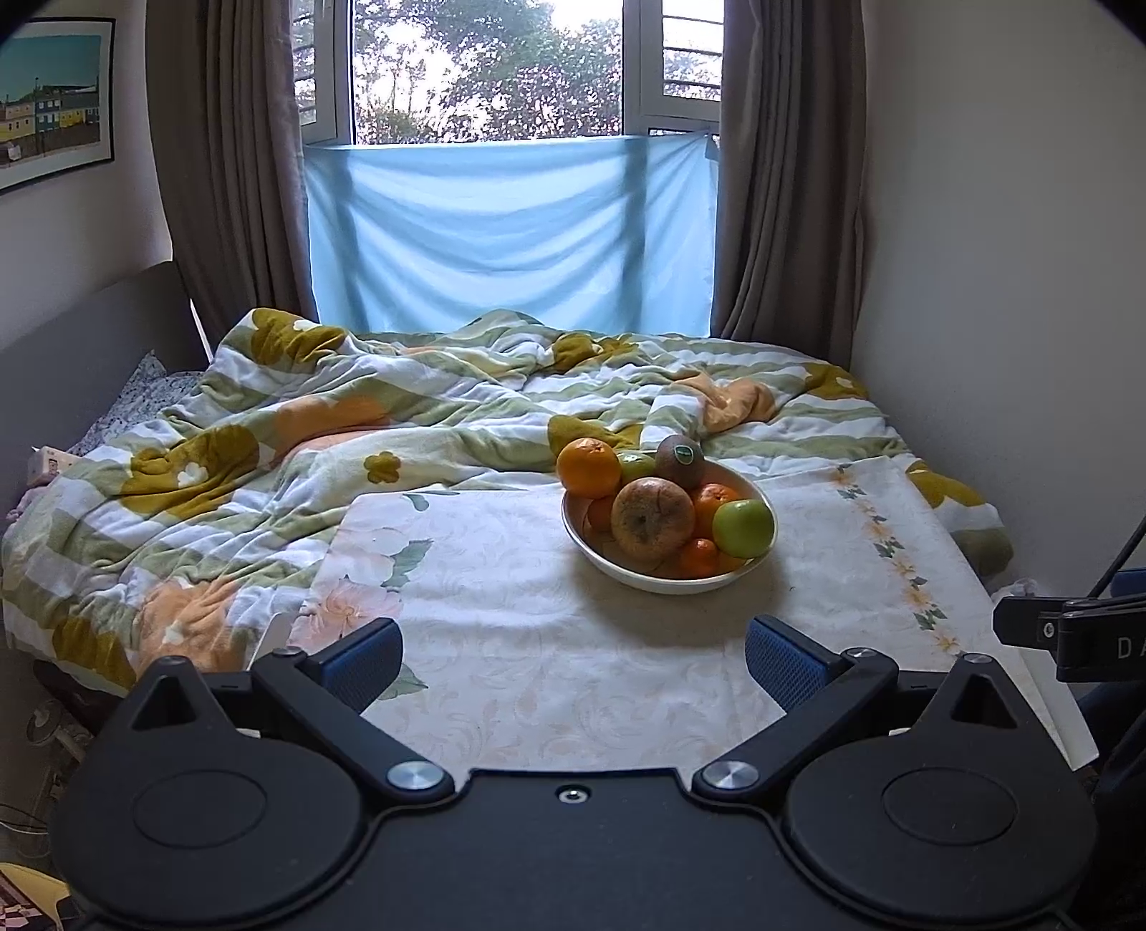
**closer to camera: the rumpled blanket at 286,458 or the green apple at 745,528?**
green apple

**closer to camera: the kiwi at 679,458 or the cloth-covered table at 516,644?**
cloth-covered table

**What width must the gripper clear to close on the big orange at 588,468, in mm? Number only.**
59

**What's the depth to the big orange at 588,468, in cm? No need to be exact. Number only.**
47

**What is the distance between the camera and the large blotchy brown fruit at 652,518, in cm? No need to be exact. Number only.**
43

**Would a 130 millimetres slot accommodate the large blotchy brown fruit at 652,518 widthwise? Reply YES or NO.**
YES

